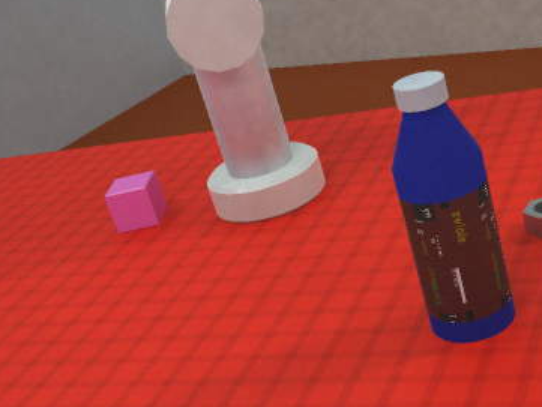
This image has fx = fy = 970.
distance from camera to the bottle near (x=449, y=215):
0.55 m
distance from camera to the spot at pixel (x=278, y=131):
0.85 m
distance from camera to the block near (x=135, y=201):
0.90 m
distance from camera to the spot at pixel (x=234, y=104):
0.83 m
